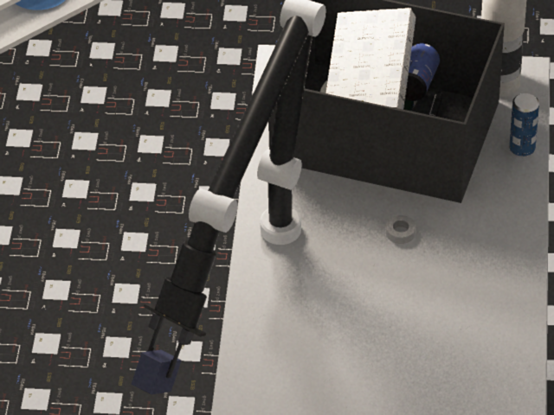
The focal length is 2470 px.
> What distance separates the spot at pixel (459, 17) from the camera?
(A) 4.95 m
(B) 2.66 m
A
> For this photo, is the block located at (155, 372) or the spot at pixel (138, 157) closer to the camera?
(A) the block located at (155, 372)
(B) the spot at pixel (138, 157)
A
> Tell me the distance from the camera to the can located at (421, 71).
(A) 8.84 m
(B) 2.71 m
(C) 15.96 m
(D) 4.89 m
D
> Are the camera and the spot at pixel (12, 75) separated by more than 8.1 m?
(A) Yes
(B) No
B
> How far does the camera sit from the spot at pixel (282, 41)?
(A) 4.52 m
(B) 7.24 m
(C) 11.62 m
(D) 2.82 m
A
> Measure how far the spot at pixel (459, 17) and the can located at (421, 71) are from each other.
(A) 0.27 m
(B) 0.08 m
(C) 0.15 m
C
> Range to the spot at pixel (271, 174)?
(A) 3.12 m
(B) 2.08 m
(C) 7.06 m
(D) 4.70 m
D
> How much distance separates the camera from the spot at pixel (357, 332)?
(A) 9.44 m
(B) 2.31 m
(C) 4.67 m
C
